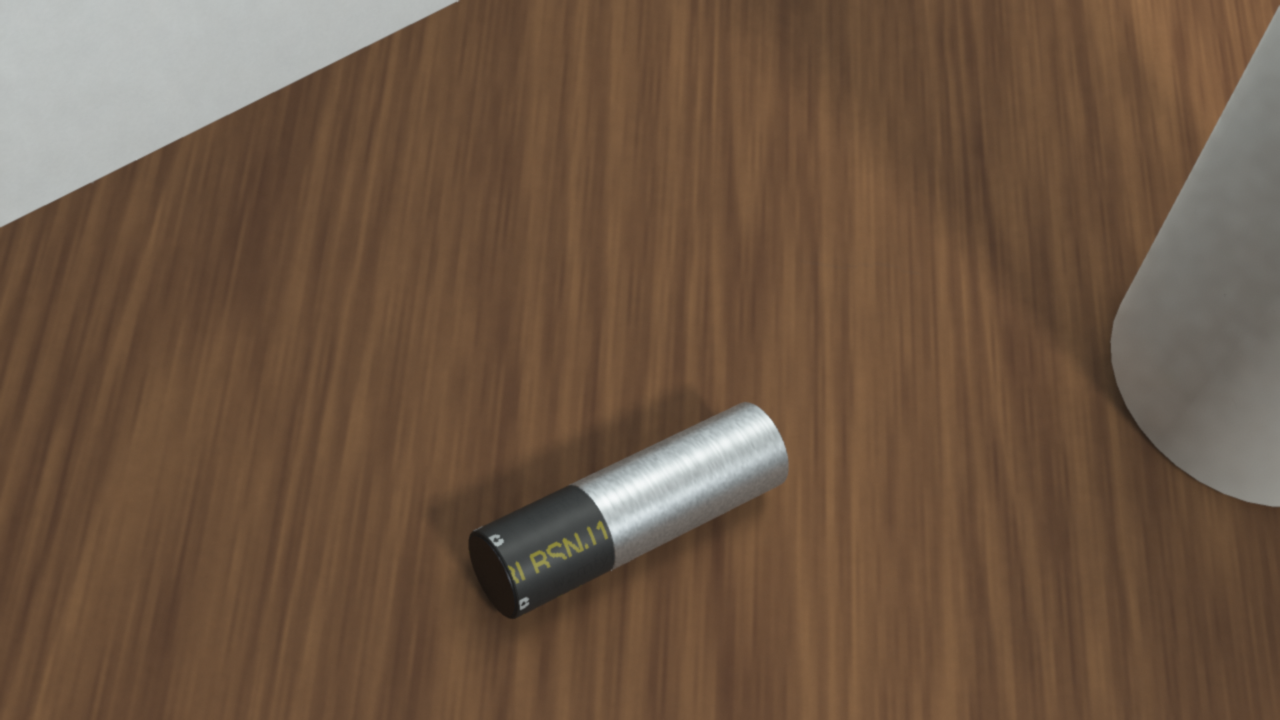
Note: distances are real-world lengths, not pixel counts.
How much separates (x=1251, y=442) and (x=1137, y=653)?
1.52 inches

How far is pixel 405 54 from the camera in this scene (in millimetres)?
344

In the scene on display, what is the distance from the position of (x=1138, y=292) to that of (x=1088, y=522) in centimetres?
4.0

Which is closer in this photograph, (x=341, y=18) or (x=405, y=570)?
(x=405, y=570)

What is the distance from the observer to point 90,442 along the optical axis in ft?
0.959

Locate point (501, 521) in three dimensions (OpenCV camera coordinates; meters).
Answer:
(-0.020, 0.024, 0.285)

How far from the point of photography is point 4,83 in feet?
0.928

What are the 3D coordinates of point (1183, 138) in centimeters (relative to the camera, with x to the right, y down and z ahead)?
(10.4, -4.2, 37.1)

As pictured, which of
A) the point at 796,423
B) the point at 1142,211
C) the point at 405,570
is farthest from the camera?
the point at 1142,211

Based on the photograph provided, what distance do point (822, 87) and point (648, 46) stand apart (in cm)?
3.3

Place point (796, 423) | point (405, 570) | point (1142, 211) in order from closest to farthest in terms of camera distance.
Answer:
1. point (405, 570)
2. point (796, 423)
3. point (1142, 211)

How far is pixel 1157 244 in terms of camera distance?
32.2 cm

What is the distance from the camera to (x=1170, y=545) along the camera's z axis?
1.054 feet

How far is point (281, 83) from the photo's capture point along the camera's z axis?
333mm

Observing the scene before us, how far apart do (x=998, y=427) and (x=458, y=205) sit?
98mm

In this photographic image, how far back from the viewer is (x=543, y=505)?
28.7cm

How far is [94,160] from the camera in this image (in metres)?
0.313

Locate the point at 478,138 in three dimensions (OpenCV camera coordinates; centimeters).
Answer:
(-2.8, -3.8, 33.7)

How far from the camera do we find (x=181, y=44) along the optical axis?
30.5cm

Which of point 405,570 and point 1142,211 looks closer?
point 405,570

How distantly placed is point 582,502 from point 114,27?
0.099m

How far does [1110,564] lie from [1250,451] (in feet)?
0.095
